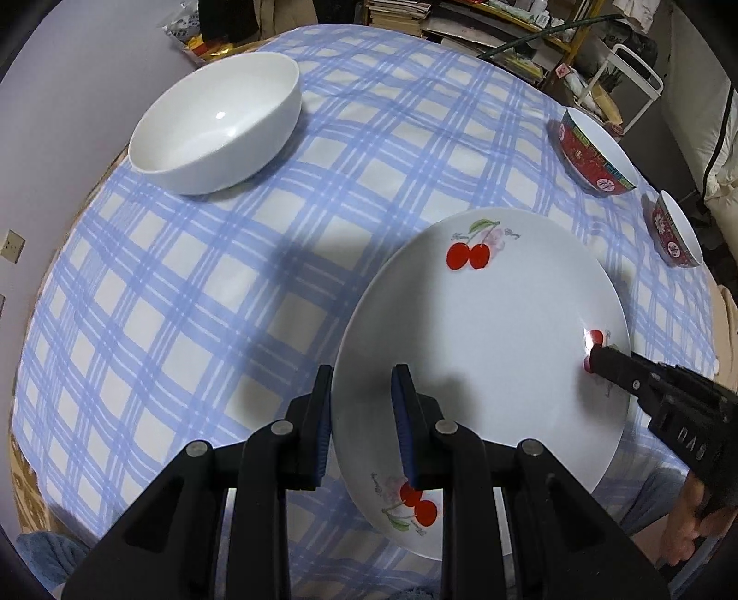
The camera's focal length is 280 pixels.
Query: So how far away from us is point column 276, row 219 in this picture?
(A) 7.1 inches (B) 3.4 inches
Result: (A) 7.1 inches
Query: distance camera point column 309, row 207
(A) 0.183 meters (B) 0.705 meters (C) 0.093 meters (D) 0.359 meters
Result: (A) 0.183 meters
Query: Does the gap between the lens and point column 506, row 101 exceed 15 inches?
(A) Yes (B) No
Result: (B) No
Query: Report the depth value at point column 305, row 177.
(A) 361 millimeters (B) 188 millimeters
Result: (B) 188 millimeters
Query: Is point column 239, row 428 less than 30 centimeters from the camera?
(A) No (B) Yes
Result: (B) Yes
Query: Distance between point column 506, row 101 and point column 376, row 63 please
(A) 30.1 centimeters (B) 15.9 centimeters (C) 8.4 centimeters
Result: (B) 15.9 centimeters
